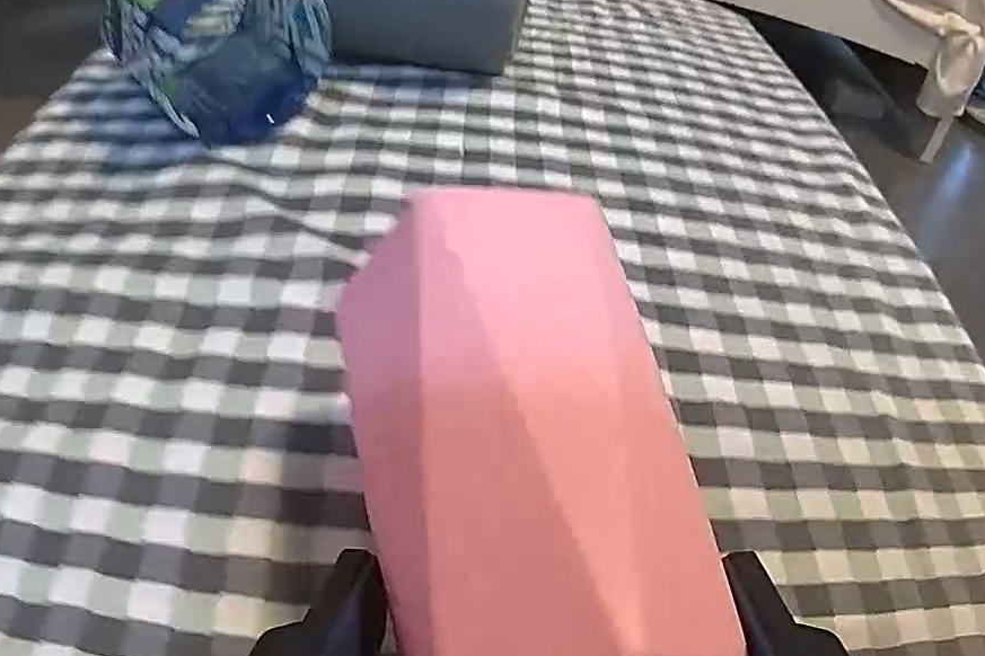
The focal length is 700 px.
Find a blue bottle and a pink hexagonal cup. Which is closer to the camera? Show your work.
Blue bottle: at (223, 41), depth ≈ 19.7 cm
Pink hexagonal cup: at (562, 611), depth ≈ 8.7 cm
Compare the depths: 8.7 < 19.7
Closer: pink hexagonal cup
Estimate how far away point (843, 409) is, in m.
0.202
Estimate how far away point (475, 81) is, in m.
0.291
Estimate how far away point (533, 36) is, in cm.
34.0
